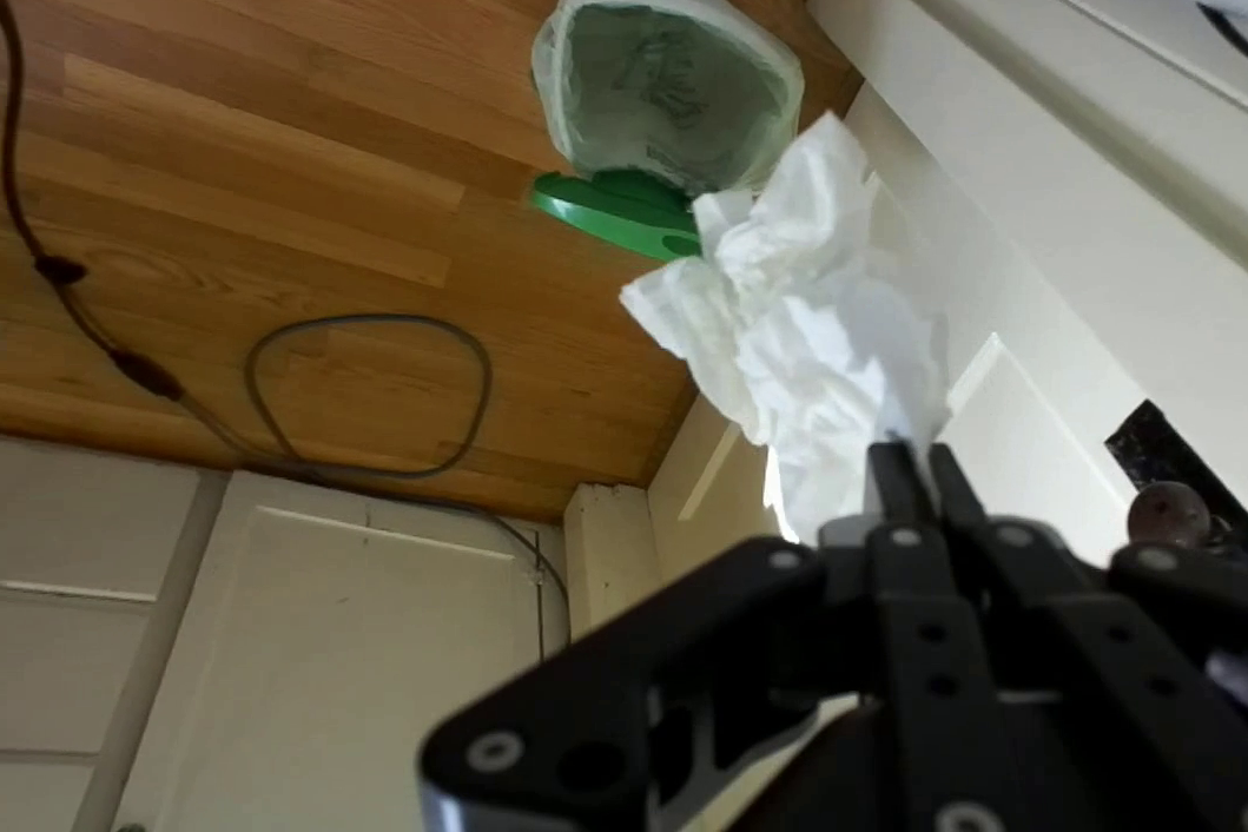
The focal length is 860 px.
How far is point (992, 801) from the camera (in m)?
0.07
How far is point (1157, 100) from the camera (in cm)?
57.9
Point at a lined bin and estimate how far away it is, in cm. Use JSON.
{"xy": [695, 114], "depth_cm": 110.5}
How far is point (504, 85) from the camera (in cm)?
109.3
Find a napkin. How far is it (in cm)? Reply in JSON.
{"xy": [801, 302], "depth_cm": 17.5}
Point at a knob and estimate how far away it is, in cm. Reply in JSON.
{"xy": [1167, 515], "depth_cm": 56.3}
